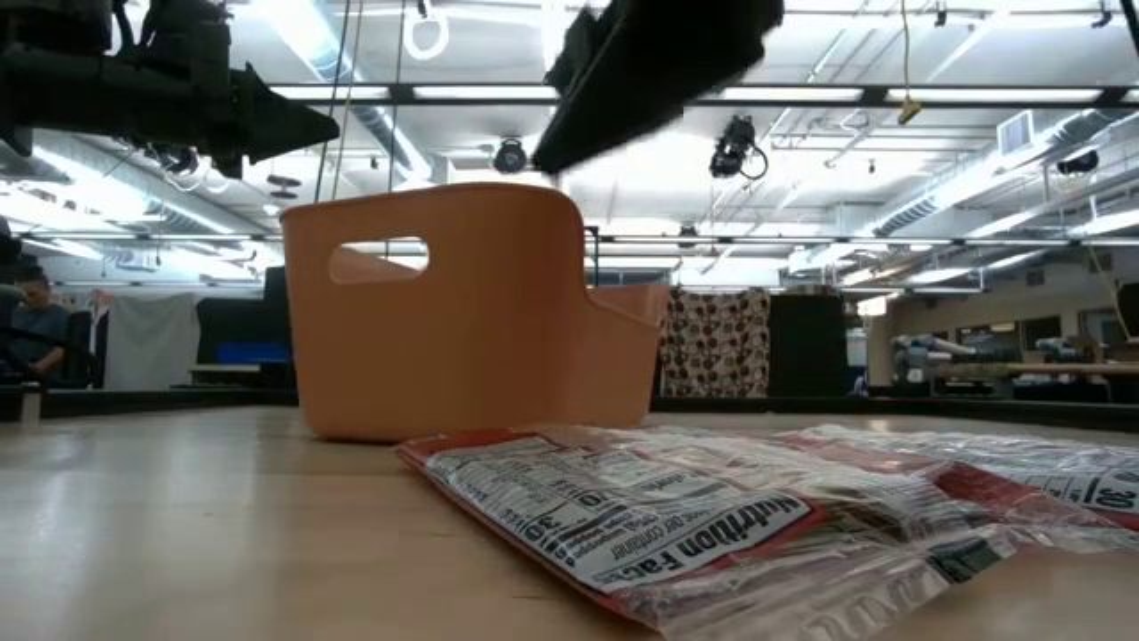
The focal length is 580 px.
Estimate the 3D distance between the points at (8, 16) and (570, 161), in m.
0.455
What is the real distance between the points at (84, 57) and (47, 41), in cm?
4.6
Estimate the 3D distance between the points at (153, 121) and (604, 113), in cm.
38.9
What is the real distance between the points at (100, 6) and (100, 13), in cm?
0.5
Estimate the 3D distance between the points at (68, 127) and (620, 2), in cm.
42.6
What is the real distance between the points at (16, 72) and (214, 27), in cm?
13.5
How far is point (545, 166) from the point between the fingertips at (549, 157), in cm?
0.7
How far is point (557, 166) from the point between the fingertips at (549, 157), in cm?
0.9
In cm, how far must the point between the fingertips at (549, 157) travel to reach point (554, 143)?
1.1
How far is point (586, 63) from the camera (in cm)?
23.0
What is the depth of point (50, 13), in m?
0.394
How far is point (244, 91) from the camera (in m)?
0.429
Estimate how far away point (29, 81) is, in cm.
38.4
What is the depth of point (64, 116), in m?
0.402
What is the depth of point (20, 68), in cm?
38.1
